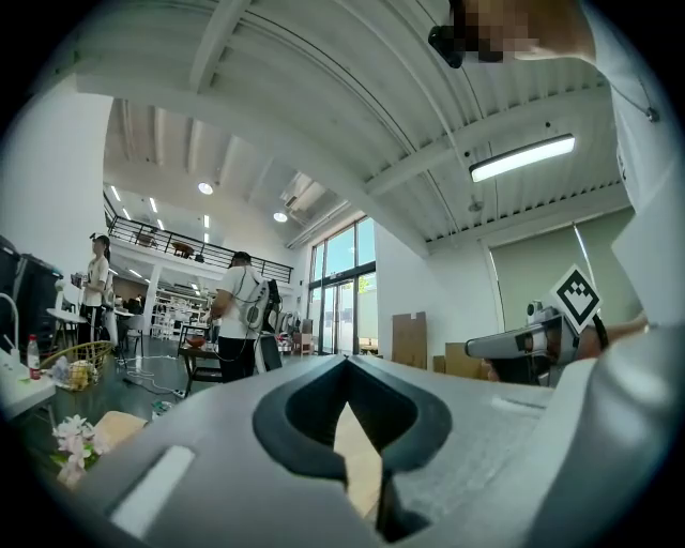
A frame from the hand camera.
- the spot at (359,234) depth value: 5.046 metres.
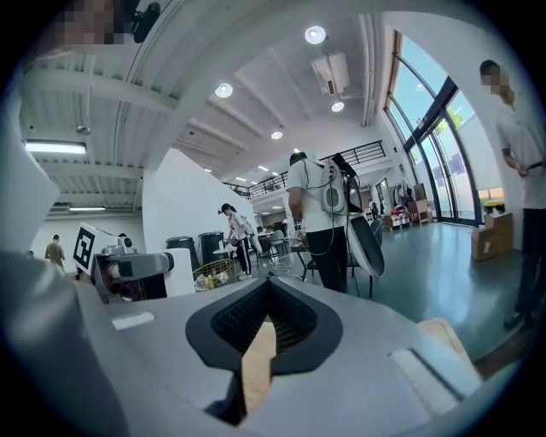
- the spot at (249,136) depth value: 6.527 metres.
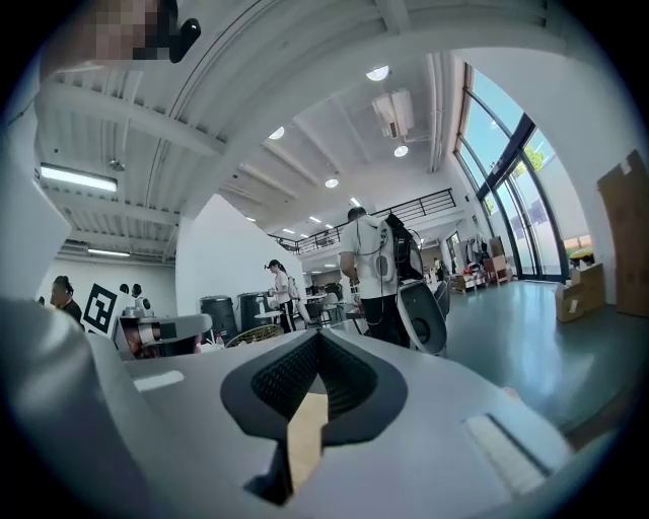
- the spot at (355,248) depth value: 1.117 metres.
